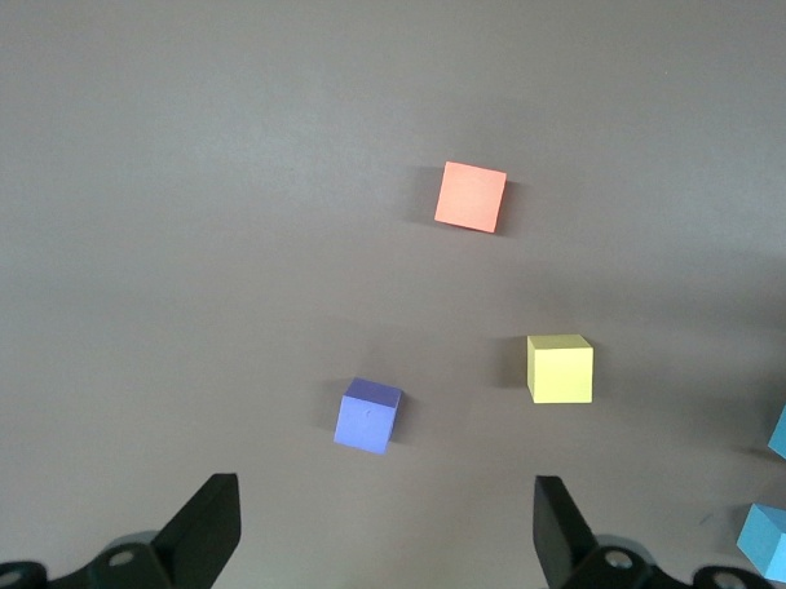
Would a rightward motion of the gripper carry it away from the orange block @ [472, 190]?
No.
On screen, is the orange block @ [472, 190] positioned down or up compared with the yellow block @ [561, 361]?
up
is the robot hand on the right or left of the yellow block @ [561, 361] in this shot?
left
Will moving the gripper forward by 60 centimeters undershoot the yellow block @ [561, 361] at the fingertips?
No.
